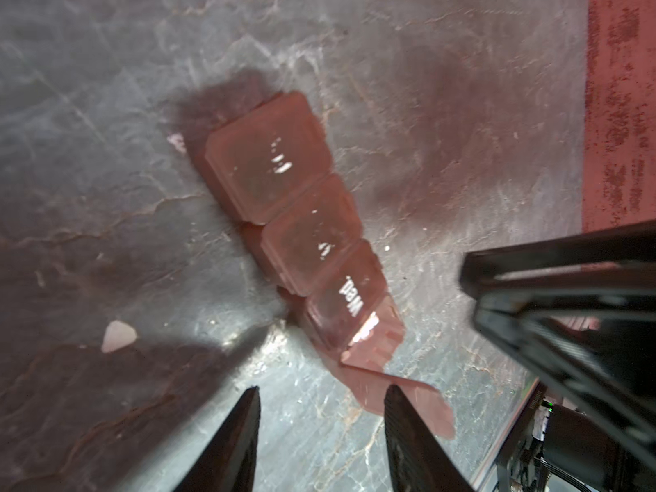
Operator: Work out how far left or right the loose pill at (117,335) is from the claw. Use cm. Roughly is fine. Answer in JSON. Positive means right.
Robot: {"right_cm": -6}
